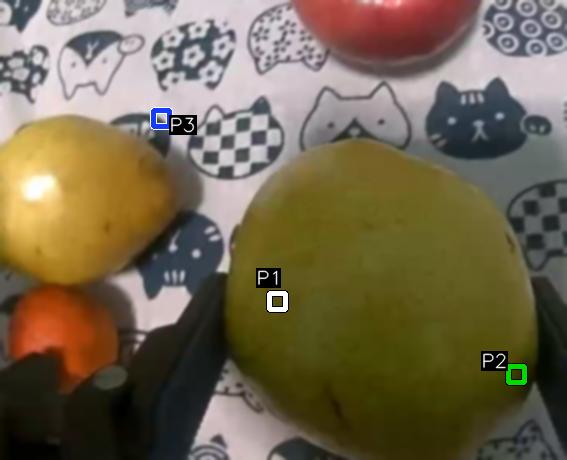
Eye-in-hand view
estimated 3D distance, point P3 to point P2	17.5 cm
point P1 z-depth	9.6 cm
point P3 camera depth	20.6 cm
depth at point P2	8.7 cm
